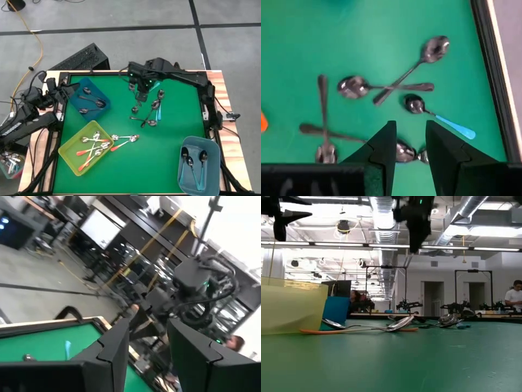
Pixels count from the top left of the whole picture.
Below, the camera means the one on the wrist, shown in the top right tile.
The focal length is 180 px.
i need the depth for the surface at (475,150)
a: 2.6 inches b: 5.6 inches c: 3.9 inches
a
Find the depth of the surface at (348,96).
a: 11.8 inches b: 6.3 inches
a
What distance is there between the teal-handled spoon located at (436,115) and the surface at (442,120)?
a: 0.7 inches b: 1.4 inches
a
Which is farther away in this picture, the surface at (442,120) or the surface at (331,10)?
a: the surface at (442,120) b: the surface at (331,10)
a
